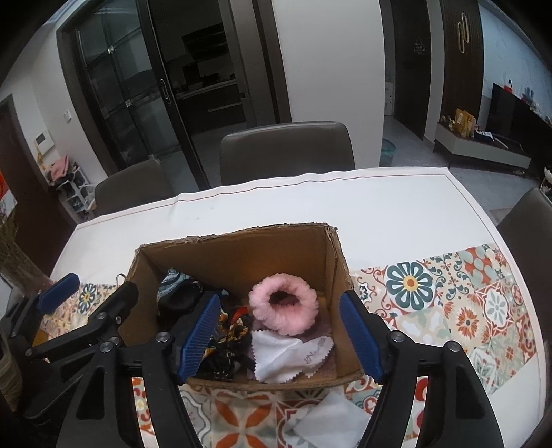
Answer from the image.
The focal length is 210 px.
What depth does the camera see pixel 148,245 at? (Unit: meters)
0.227 m

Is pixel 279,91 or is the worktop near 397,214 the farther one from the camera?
pixel 279,91

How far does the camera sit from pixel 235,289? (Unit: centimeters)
29.7 cm

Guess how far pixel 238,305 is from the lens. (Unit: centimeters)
28.1 cm

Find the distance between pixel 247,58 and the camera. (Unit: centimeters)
99.6 cm

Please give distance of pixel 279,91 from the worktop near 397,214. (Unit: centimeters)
102.9 cm

